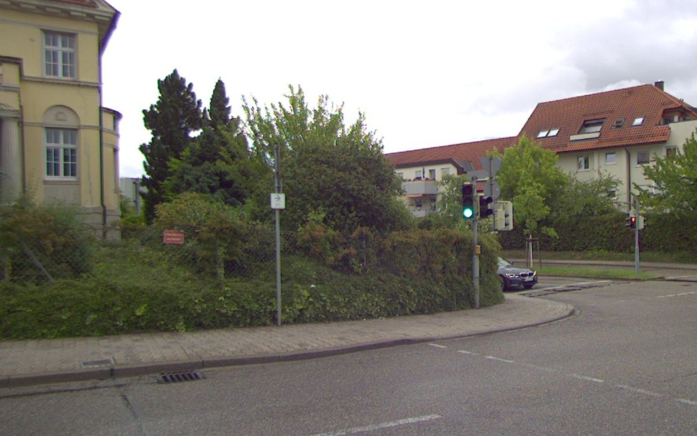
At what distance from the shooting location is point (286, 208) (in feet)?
40.2

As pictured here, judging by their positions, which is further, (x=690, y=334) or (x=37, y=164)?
(x=37, y=164)

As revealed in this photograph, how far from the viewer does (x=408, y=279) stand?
12.1 metres

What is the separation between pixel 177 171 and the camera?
19.9m

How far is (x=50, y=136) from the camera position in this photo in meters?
24.9

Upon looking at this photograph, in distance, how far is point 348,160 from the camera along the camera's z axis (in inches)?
488

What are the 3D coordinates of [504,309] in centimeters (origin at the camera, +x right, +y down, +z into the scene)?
(352, 199, 1243)

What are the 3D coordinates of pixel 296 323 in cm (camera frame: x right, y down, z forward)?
(-87, 176, 993)

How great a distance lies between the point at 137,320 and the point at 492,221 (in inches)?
468

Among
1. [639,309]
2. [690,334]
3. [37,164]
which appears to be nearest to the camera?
[690,334]

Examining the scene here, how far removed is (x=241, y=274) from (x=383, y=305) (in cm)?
287

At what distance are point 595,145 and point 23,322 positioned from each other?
4558cm

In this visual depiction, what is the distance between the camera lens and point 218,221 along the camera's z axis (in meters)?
9.65

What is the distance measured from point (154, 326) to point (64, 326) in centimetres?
119

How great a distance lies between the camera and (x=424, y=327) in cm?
971

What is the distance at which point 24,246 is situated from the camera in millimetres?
9165

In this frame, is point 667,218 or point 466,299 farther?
point 667,218

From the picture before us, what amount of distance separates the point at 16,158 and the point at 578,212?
1370 inches

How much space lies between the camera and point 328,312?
35.0 ft

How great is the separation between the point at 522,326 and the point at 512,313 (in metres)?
1.58

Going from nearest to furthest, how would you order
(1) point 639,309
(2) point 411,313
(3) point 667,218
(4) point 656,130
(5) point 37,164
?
(2) point 411,313
(1) point 639,309
(5) point 37,164
(3) point 667,218
(4) point 656,130

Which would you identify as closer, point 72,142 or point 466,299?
point 466,299

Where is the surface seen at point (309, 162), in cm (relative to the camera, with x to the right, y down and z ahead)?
(-84, -118, 1271)
